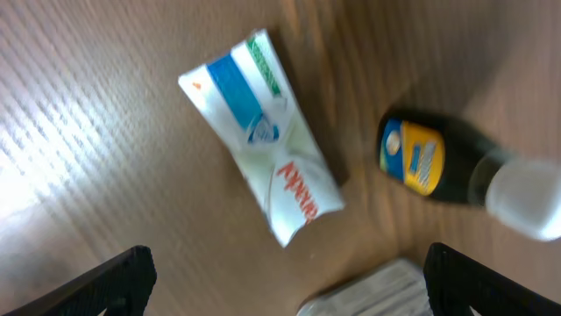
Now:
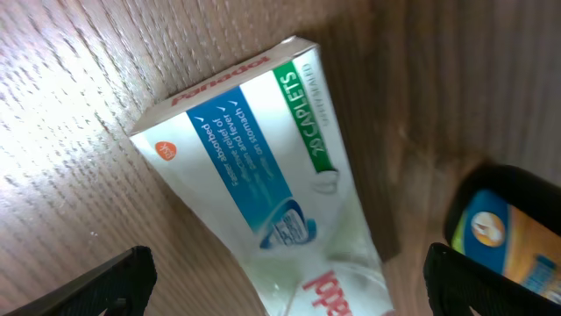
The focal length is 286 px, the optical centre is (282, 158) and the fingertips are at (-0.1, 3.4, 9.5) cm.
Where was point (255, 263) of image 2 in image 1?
[246, 154]
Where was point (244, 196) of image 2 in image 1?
[237, 110]
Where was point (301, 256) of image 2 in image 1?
[272, 150]
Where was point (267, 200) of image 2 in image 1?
[249, 112]
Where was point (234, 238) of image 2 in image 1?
[233, 136]
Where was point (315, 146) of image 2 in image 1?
[270, 82]
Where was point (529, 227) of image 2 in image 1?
[410, 129]
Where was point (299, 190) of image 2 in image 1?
[265, 107]
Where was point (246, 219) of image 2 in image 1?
[239, 124]
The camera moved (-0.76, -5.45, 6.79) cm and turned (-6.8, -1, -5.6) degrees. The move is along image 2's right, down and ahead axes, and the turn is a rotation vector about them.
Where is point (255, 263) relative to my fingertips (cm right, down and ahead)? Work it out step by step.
In image 1: (246, 154)
Lens distortion: small
With the camera's turn undone = (246, 154) rotated by (6.8, 1, 5.6) degrees = (253, 117)
Shift in y = 117 - 263 = -146 px
Pixels from centre = 117 - 158 = -41 px
Depth = (focal length * move down - pixels from centre * move ahead) / shift = (286 * (-5.45) - (-41) * 6.79) / (-146) = (-1558.7 - (-278.39)) / (-146) = -1280.31 / (-146) = 8.8 cm
Right of the camera = (x - centre x) * depth / focal length = (255 - 282) * 8.8 / 286 = -0.8 cm
Down from the camera = (y - centre y) * depth / focal length = (263 - 158) * 8.8 / 286 = 3.2 cm
From the fingertips = (right, down, depth) - fingertips = (-0.8, 3.2, 8.8) - (-0.1, 3.4, 9.5) = (-0.7, -0.2, -0.7) cm
Between the fingers? yes
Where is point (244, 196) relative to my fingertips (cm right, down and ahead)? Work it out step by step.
In image 1: (237, 110)
Lens distortion: small
With the camera's turn undone = (237, 110) rotated by (6.8, 1, 5.6) degrees = (248, 70)
Shift in y = 70 - 196 = -126 px
Pixels from centre = 70 - 158 = -88 px
Depth = (focal length * move down - pixels from centre * move ahead) / shift = (286 * (-5.45) - (-88) * 6.79) / (-126) = (-1558.7 - (-597.52)) / (-126) = -961.18 / (-126) = 7.6 cm
Right of the camera = (x - centre x) * depth / focal length = (244 - 282) * 7.6 / 286 = -1.0 cm
Down from the camera = (y - centre y) * depth / focal length = (196 - 158) * 7.6 / 286 = 1.0 cm
From the fingertips = (right, down, depth) - fingertips = (-1.0, 1.0, 7.6) - (-0.1, 3.4, 9.5) = (-0.9, -2.4, -1.9) cm
Between the fingers? no
